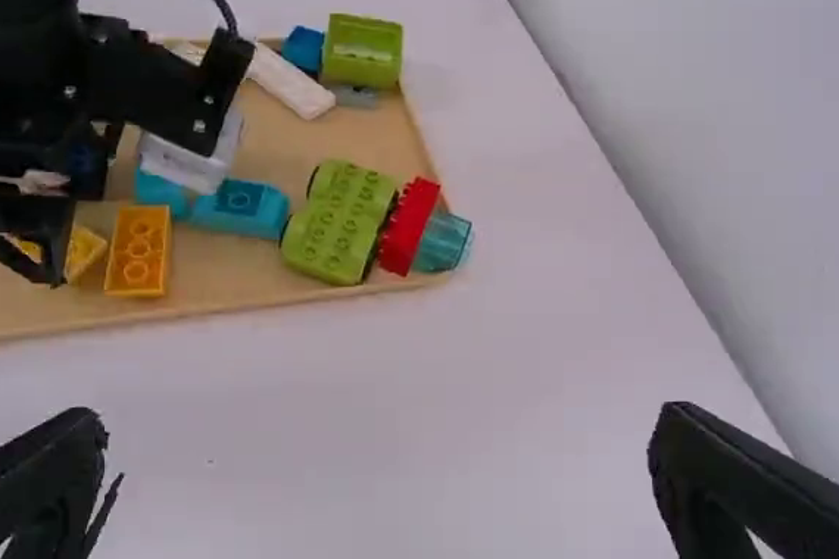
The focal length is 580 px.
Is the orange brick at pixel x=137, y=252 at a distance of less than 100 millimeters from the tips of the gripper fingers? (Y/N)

N.

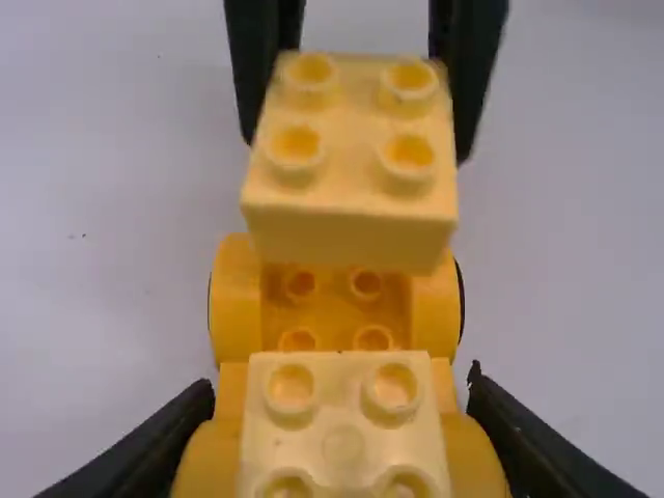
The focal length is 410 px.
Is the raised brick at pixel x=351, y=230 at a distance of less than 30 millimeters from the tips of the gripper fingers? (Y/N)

N.

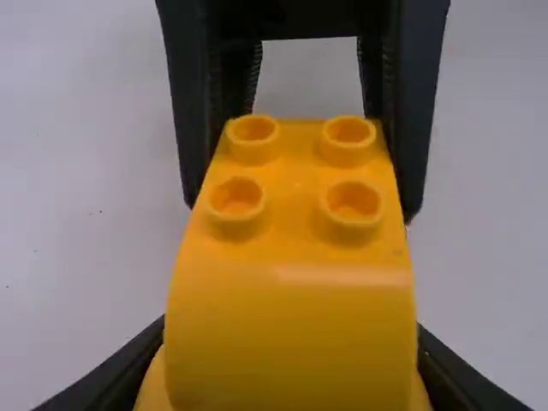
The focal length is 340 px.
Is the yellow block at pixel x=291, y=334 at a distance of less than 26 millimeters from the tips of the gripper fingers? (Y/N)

N.

